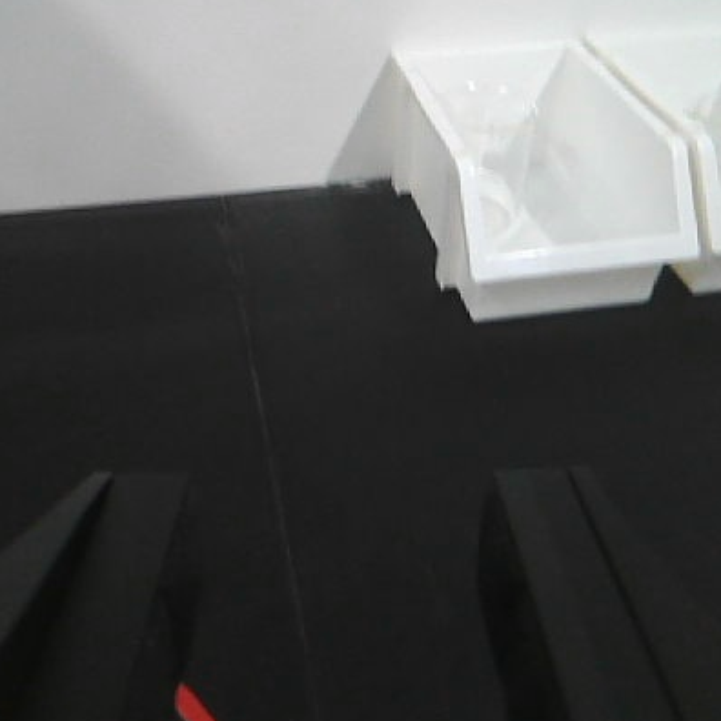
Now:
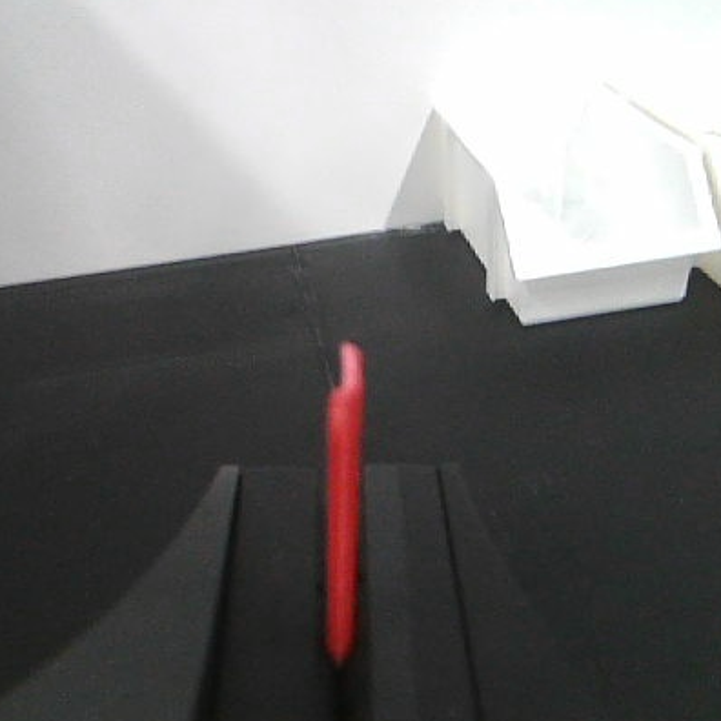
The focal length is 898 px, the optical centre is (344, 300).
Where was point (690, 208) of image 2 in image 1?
[669, 207]
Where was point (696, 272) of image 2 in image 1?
[666, 270]
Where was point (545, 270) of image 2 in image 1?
[504, 272]
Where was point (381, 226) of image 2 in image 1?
[322, 180]
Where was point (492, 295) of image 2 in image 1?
[441, 282]
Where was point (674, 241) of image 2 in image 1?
[647, 244]
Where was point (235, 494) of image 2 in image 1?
on the gripper
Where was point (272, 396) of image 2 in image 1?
[186, 396]
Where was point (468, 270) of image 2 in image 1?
[417, 247]
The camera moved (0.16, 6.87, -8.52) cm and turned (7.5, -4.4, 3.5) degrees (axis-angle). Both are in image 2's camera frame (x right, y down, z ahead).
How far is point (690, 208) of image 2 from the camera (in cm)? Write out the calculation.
Match in image 1: (669, 207)
Lens distortion: small
Without the rotation = (669, 207) rotated by (-7.5, 4.4, -3.5) degrees = (744, 302)
Disparity in y = 302 − 208 = 94 px
Pixels from centre = 302 − 300 = 2 px
Depth = (focal length × move down − pixels from centre × move ahead) ÷ disparity = (898 × 6.87 − 2 × (-8.52)) ÷ 94 = (6169.26 − (-17.04)) ÷ 94 = 6186.3 ÷ 94 = 65.8 cm
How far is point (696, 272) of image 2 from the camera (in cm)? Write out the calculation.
Match in image 1: (666, 270)
Lens distortion: small
Without the rotation = (666, 270) rotated by (-7.5, 4.4, -3.5) degrees = (748, 366)
Disparity in y = 366 − 272 = 94 px
Pixels from centre = 366 − 300 = 66 px
Depth = (focal length × move down − pixels from centre × move ahead) ÷ disparity = (898 × 6.87 − 66 × (-8.52)) ÷ 94 = (6169.26 − (-562.32)) ÷ 94 = 6731.58 ÷ 94 = 71.6 cm
